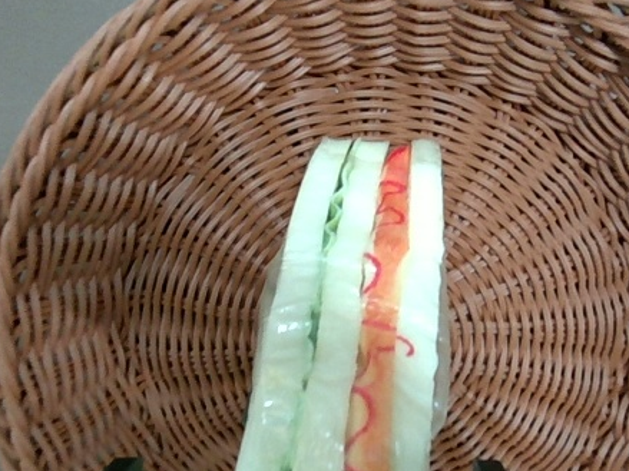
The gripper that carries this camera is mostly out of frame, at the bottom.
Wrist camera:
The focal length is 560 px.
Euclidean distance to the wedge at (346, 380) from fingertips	3.3 centimetres
